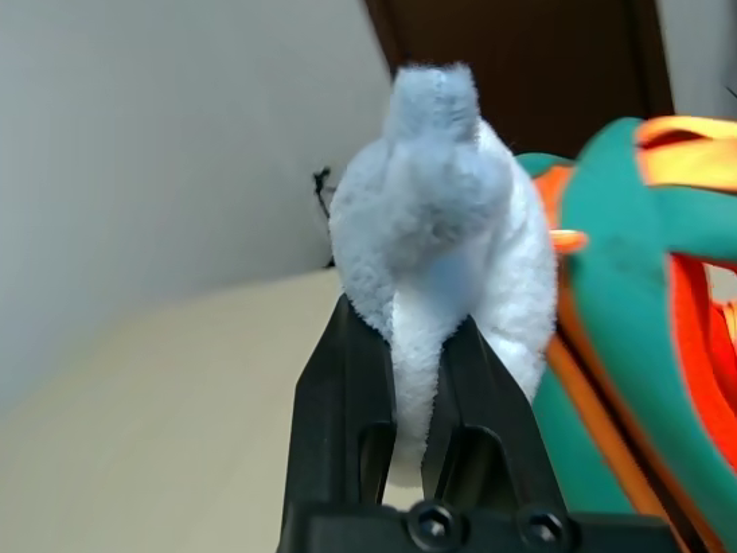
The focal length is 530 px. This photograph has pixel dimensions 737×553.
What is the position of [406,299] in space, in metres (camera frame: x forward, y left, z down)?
(0.099, -0.007, 0.004)

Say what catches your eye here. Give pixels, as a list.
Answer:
- grey plush charm (440, 211)

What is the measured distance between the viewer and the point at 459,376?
0.093 metres

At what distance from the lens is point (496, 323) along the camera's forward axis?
110mm

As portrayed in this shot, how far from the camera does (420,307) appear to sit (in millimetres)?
99

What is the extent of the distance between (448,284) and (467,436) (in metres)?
0.028

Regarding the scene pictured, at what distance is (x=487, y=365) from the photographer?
0.313 ft

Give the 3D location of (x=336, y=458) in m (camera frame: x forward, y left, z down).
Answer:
(0.076, 0.005, 0.026)

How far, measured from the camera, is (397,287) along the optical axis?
0.100 m

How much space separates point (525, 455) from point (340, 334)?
1.49 inches

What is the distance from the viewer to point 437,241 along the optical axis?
9.4 cm

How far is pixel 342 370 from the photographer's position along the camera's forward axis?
9.1cm

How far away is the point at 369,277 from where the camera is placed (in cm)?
10.1

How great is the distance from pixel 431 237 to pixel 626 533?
0.051 metres
